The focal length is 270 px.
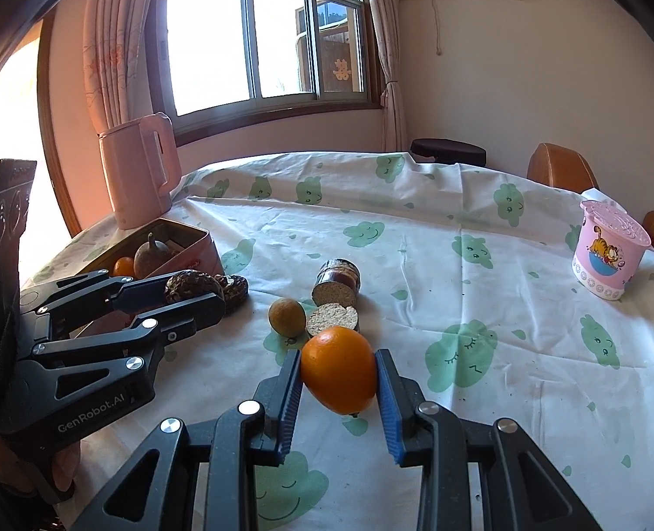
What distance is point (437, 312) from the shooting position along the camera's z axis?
0.19 metres

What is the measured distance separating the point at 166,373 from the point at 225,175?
1.289 feet

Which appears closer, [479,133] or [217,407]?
[217,407]

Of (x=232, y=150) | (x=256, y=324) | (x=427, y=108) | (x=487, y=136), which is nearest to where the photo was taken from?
(x=256, y=324)

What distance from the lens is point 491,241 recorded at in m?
0.27

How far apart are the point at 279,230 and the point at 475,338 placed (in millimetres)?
249

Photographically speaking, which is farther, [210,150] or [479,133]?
[479,133]

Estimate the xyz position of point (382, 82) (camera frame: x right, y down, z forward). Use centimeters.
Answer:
(45.7, -159.0, 187.7)

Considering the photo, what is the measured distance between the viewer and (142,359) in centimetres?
8.1

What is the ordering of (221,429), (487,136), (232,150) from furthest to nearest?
1. (487,136)
2. (232,150)
3. (221,429)

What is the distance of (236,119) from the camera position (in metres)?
1.20

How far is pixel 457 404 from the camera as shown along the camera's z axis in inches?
4.99

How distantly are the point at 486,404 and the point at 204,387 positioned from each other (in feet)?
0.60

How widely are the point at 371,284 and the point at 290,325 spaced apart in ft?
0.27

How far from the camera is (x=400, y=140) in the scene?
211.0 cm

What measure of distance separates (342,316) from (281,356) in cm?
5.2

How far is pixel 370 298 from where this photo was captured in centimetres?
21.2

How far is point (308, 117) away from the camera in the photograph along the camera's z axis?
1543mm

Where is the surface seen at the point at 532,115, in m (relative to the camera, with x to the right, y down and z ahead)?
(1.614, -1.260, 1.416)

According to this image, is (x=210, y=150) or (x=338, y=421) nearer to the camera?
(x=338, y=421)

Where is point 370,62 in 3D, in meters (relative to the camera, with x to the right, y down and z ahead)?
(0.340, -1.732, 1.763)

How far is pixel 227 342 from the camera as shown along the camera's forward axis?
0.615 ft

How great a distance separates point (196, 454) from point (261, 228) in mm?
301
